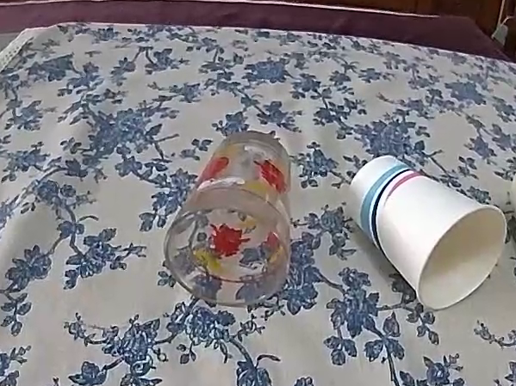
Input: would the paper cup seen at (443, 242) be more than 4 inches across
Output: No
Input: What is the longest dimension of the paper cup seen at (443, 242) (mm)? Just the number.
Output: 97
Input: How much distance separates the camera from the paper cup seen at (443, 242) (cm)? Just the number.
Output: 26.7
